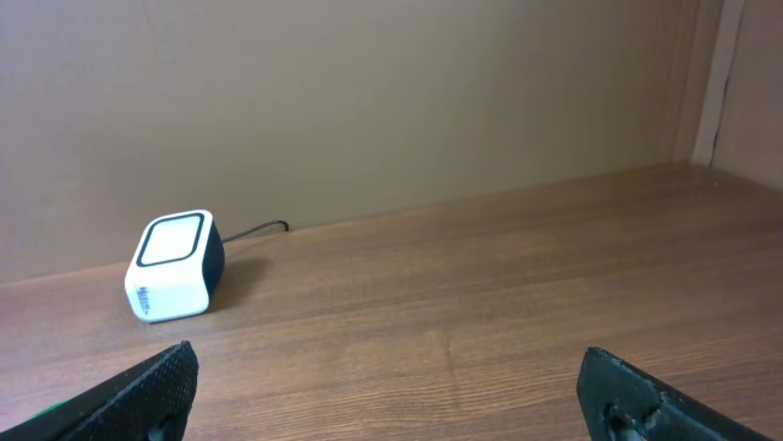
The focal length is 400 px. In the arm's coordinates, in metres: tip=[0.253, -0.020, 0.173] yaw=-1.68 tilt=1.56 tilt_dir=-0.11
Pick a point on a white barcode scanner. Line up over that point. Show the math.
White barcode scanner: pixel (178, 262)
Going straight down, the gripper lands: below the picture
Offset right in the picture ≈ -0.264 m
Offset up in the picture ≈ 0.314 m
Picture right, in the arm's axes = (cos(yaw), sin(yaw)) = (cos(-1.68), sin(-1.68)) = (-0.109, -0.994)
Picture up, in the arm's axes = (-sin(yaw), cos(yaw)) = (0.994, -0.109)
Move = offset right * picture right + offset up * picture up = -0.264 * (-0.109, -0.994) + 0.314 * (0.994, -0.109) = (0.341, 0.228) m
New position = tip + move = (0.253, -0.020) + (0.341, 0.228) = (0.594, 0.208) m
Distance to move = sqrt(0.341^2 + 0.228^2) = 0.410 m
Lined up before the move (within 0.02 m)? 0.410 >= 0.02, so no
